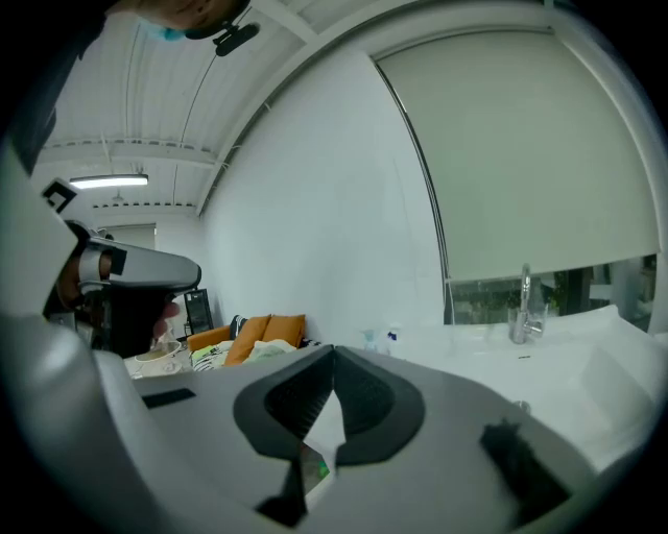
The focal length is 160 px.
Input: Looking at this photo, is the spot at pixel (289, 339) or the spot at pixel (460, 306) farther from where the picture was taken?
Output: The spot at pixel (289, 339)
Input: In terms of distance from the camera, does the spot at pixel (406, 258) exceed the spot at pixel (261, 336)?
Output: No
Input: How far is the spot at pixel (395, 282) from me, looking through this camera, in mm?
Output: 600 mm
